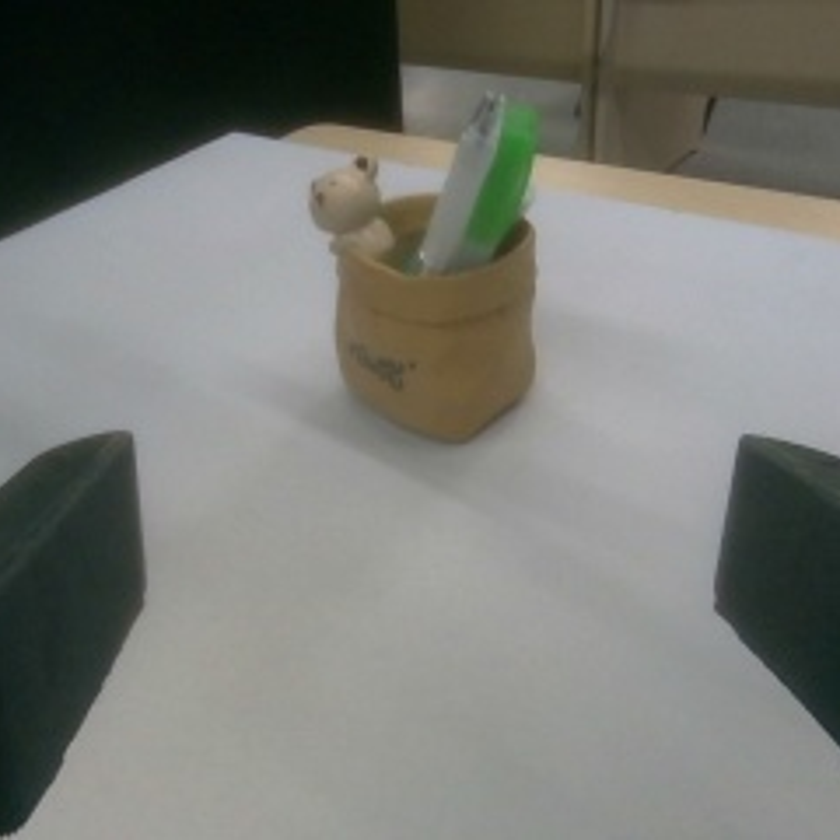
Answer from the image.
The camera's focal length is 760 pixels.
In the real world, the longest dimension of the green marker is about six centimetres.
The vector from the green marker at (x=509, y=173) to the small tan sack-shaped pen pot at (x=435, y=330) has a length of six centimetres.
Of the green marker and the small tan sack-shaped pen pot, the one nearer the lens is the green marker.
